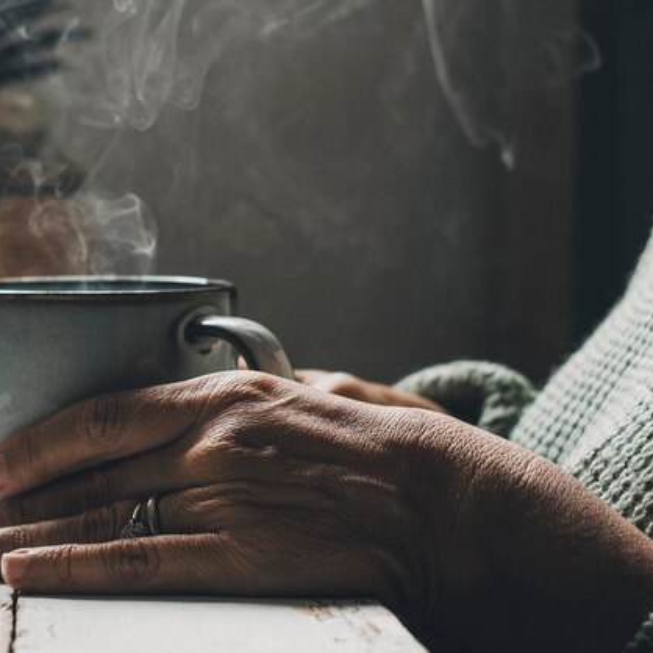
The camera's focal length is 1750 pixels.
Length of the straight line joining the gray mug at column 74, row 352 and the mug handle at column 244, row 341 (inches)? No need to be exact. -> 2
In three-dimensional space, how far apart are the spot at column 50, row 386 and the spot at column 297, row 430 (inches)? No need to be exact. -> 3
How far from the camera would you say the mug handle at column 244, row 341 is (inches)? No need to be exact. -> 22
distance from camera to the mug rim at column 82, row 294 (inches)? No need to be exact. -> 21
